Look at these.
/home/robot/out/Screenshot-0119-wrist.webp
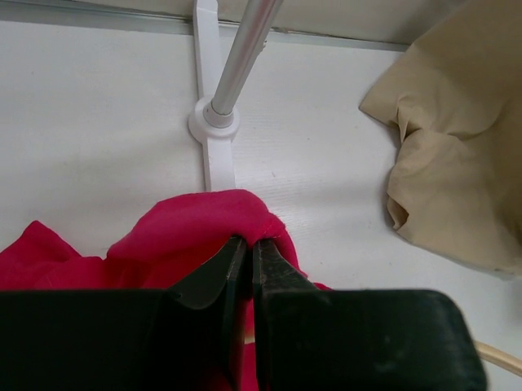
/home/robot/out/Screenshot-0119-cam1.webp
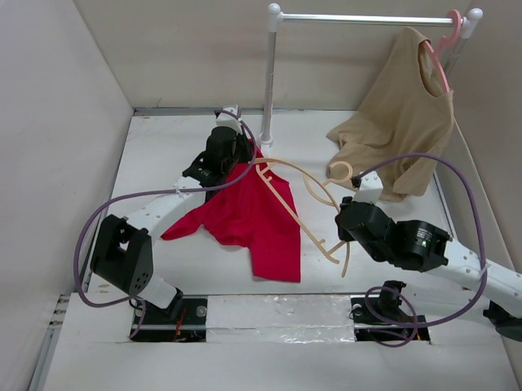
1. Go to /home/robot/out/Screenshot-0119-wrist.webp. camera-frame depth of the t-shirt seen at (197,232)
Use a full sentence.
In camera coordinates, the t-shirt seen at (197,232) has a depth of 6.0 inches.
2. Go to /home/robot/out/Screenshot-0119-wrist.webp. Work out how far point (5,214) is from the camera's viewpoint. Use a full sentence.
From the lens, point (5,214) is about 11.7 inches away.
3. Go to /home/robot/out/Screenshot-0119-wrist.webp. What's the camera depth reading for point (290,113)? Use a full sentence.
From where the picture was taken, point (290,113) is about 17.3 inches away.
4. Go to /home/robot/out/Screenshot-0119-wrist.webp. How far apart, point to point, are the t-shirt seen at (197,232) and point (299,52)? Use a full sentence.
Measured point to point, the t-shirt seen at (197,232) and point (299,52) are 16.4 inches apart.
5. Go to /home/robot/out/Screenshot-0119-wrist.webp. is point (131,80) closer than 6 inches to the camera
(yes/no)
No
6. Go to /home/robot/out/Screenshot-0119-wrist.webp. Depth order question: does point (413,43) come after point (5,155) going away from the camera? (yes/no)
Yes
